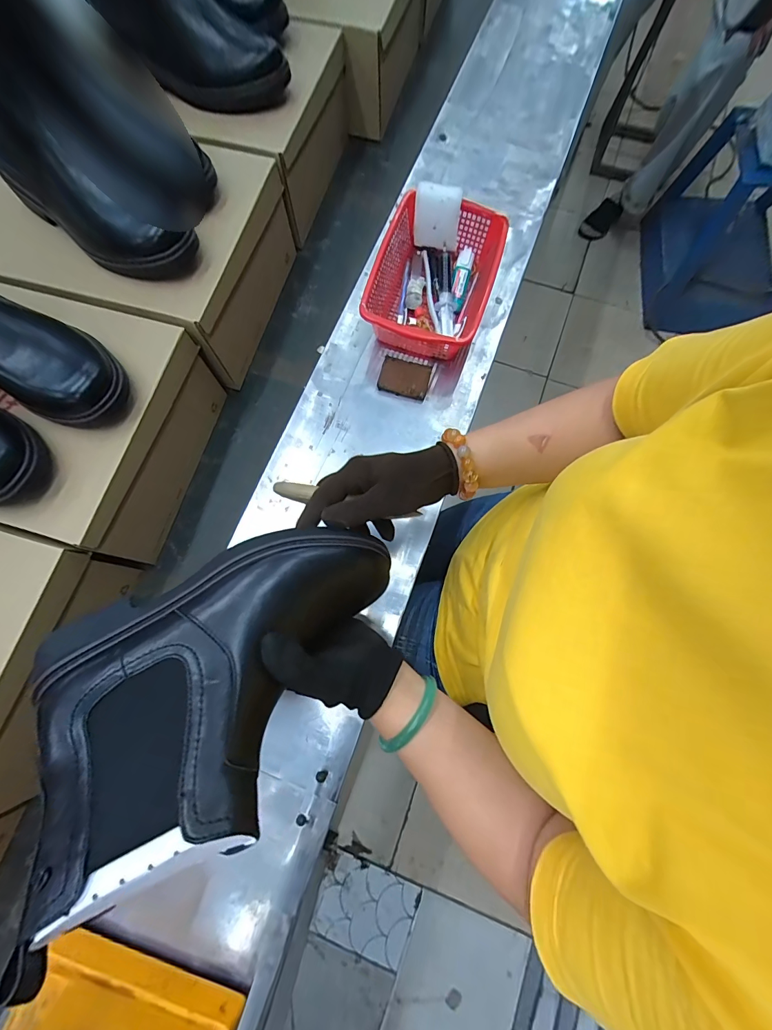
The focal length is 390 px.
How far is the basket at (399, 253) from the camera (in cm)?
52.5
